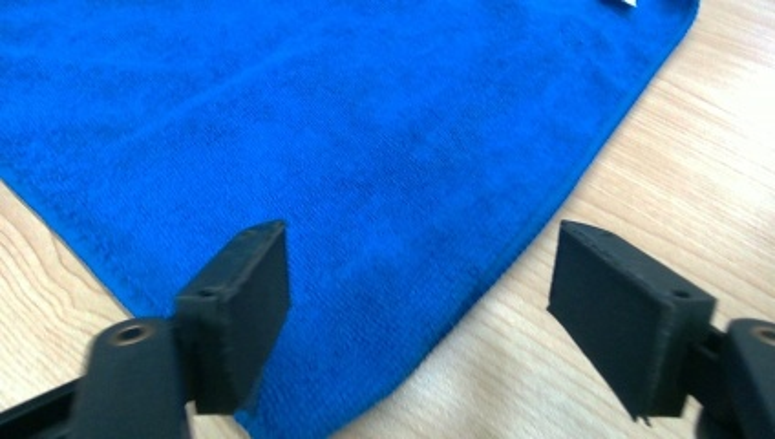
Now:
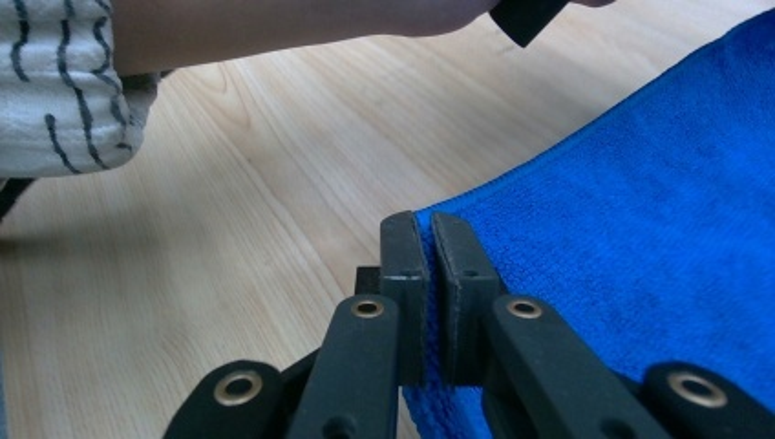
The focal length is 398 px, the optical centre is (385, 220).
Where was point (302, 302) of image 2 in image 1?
out of view
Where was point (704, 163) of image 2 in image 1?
out of view
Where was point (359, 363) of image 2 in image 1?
on the gripper
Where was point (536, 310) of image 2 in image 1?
on the gripper
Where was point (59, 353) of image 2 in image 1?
out of view
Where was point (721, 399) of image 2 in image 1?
on the gripper
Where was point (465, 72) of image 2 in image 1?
out of view
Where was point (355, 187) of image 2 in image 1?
out of view
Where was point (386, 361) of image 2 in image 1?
on the gripper
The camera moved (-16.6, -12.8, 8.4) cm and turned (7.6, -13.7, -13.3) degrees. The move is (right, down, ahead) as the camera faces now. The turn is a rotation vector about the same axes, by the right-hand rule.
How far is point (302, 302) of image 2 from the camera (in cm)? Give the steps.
Match in image 1: out of view, so can't triangulate
Depth ~ 15.8 cm
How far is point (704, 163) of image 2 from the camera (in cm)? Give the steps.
Match in image 1: out of view, so can't triangulate
Depth ~ 19.0 cm
